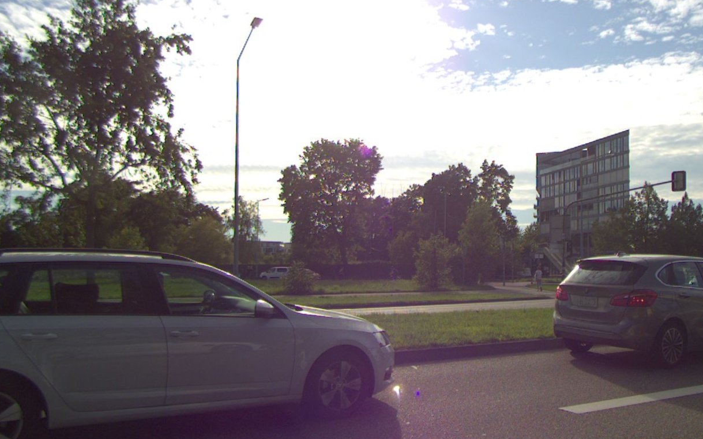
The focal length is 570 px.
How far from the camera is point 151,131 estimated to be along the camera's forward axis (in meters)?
20.9

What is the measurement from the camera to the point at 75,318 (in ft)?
14.0

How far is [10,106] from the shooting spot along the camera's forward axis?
18821 millimetres

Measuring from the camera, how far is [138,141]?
21918 mm

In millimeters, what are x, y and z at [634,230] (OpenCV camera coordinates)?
(38370, 1383, 74423)

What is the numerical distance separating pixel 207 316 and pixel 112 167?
18.4 metres

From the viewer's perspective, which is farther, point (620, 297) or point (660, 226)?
point (660, 226)

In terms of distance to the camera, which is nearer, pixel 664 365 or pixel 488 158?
pixel 664 365

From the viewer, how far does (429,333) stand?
352 inches

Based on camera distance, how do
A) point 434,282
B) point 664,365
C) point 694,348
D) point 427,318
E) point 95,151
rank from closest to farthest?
point 664,365 → point 694,348 → point 427,318 → point 95,151 → point 434,282

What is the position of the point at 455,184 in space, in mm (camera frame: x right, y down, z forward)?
(14221, -4549, 76307)

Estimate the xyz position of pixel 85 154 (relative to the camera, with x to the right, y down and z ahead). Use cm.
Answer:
(-1003, -232, 2249)

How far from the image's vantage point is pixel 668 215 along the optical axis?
75.5 meters

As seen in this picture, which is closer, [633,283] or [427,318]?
[633,283]

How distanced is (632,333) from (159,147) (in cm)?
1860

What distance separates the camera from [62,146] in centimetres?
2169

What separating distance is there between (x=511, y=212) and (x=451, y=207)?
26.4 ft

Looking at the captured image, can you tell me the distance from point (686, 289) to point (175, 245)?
7961cm

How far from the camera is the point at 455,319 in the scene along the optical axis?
434 inches

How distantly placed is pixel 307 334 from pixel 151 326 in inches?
51.6

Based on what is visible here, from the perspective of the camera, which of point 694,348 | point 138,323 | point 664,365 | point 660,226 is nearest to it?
point 138,323

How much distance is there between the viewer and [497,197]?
72048 millimetres

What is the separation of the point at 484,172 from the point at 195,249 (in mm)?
40601
